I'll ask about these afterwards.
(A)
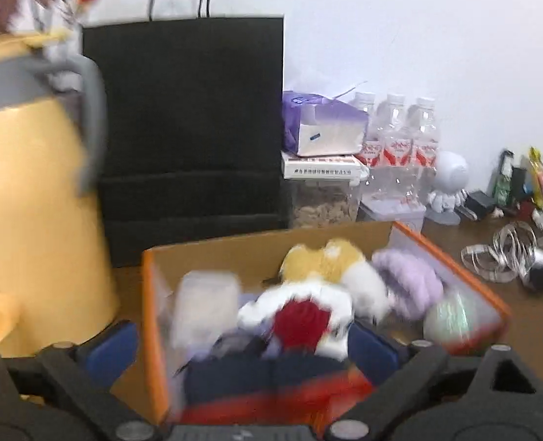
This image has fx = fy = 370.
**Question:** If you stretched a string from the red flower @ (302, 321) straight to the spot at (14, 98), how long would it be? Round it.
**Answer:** 13 inches

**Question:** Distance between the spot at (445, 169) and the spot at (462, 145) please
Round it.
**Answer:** 4 inches

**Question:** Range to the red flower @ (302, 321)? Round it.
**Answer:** 13 inches

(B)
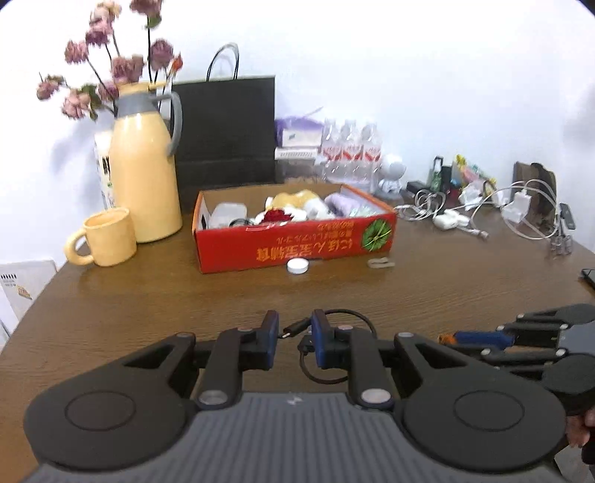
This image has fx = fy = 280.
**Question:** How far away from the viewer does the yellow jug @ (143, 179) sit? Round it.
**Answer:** 17 inches

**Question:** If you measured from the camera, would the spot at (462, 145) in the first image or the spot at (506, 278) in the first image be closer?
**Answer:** the spot at (506, 278) in the first image

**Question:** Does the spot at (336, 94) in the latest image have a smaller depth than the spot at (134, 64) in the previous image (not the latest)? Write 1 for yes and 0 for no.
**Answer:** 0

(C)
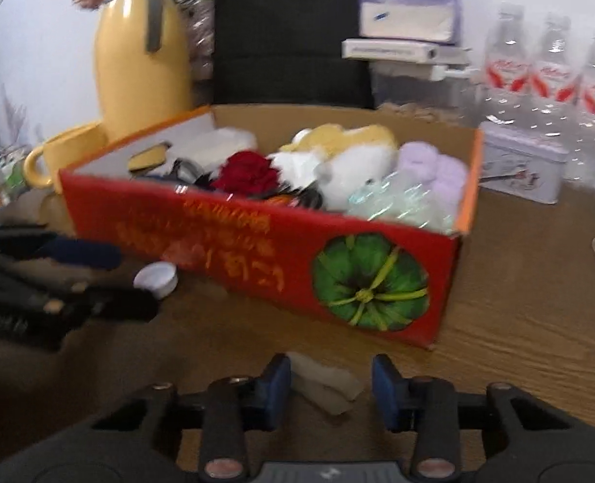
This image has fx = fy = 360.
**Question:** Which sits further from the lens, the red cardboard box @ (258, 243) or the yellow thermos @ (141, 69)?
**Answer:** the yellow thermos

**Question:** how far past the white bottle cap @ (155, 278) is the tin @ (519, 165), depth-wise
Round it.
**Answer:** 4 inches

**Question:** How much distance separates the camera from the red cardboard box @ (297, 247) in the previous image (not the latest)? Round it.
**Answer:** 16 inches

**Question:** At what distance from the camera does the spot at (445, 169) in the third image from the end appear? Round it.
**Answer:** 24 inches

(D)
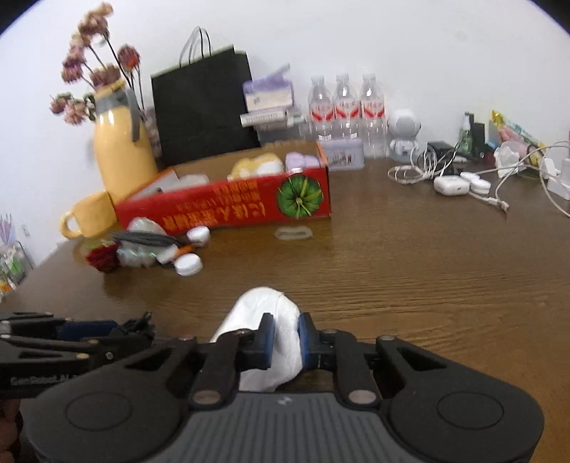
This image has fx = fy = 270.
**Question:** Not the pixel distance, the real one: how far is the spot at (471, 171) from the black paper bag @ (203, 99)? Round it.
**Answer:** 25 inches

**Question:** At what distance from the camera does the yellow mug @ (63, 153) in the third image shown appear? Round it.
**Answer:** 16 inches

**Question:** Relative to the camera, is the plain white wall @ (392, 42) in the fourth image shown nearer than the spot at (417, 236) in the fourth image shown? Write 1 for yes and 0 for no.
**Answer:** 0

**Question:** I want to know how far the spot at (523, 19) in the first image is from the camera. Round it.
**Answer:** 22 inches

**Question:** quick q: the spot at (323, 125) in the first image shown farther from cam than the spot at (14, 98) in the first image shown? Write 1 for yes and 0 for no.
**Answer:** 1

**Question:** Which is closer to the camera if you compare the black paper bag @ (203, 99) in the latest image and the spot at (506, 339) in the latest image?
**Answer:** the spot at (506, 339) in the latest image

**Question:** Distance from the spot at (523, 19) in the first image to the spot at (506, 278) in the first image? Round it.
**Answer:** 22 inches

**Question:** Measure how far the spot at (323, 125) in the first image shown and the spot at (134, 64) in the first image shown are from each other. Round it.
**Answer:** 9 inches

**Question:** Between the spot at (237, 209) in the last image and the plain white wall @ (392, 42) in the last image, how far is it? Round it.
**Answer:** 23 inches

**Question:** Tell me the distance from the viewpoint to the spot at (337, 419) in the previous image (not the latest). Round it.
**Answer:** 6 inches

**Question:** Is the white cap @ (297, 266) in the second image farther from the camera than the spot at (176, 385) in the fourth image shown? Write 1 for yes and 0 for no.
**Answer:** 1

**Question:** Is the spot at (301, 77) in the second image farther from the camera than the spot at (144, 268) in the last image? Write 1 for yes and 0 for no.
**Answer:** 1

